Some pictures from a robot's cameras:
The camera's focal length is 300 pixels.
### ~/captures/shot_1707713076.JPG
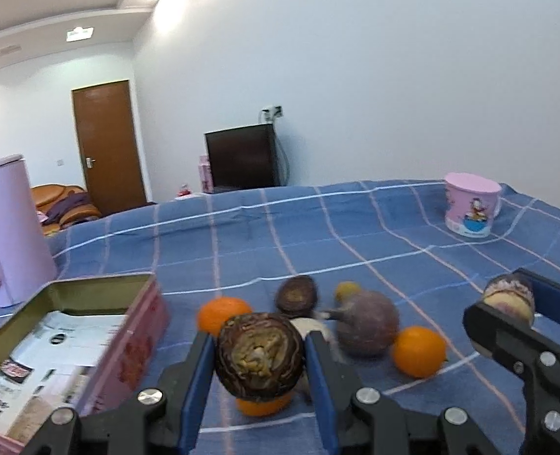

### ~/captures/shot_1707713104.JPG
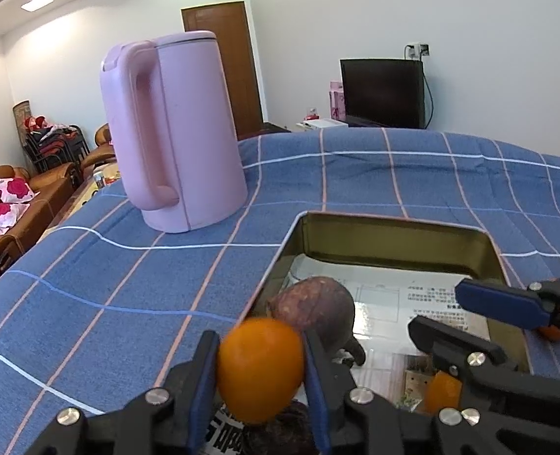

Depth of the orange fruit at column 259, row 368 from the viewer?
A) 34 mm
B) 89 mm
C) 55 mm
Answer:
B
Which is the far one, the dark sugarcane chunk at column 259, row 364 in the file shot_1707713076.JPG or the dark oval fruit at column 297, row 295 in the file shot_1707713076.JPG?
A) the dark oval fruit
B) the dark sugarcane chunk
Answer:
A
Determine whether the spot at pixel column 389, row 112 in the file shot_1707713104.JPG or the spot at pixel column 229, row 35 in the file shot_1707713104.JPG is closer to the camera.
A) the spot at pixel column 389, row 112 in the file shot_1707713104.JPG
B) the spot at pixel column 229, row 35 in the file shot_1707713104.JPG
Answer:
A
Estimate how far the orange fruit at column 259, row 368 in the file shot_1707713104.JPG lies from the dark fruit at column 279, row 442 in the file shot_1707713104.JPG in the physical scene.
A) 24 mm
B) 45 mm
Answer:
B
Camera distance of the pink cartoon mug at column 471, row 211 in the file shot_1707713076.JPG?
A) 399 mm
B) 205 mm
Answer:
A
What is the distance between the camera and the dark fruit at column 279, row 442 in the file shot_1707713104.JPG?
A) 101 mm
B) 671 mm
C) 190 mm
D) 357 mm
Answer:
A
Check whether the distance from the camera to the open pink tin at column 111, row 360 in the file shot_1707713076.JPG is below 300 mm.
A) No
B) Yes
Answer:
B
